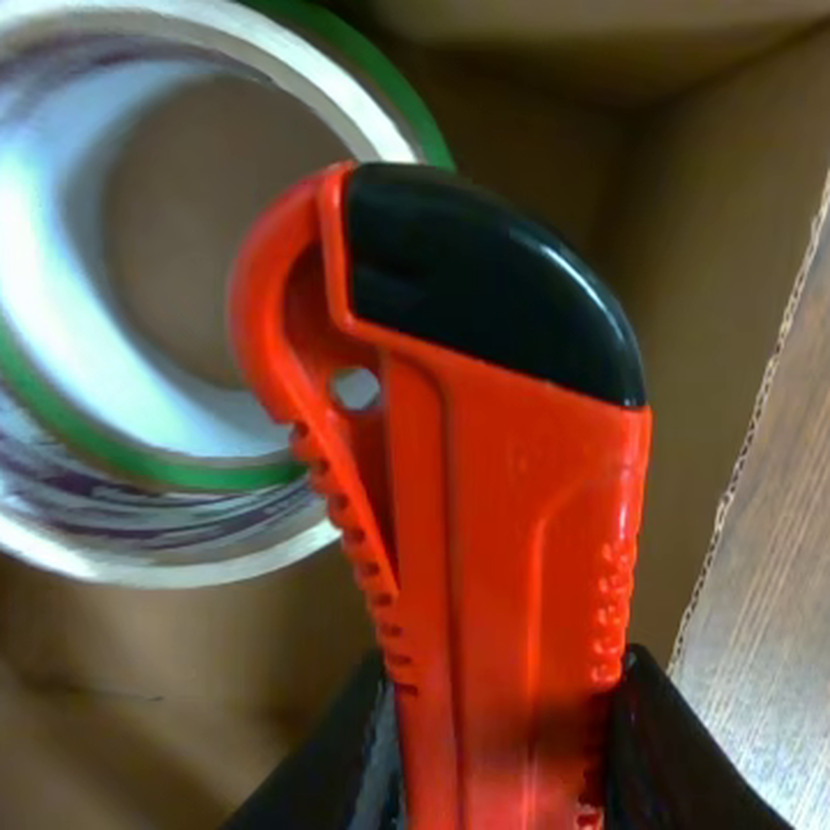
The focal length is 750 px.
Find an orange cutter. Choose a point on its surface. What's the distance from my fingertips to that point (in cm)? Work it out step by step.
Where the fingertips would meet: at (503, 682), depth ≈ 9.5 cm
Orange cutter: at (404, 284), depth ≈ 6.6 cm
Ahead = object depth - fingertip depth = 6.6 - 9.5 = -2.9 cm
Right of the fingertips ≈ -0.8 cm
Down from the fingertips ≈ -4.5 cm
Straight-line distance = sqrt(ahead^2 + right^2 + down^2) = sqrt((-2.9)^2 + (-0.8)^2 + (-4.5)^2) = 5.4 cm
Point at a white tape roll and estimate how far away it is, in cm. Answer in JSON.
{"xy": [14, 400], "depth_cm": 13.3}
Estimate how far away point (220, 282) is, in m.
0.180
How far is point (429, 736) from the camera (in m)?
0.081
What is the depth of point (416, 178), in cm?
6.5
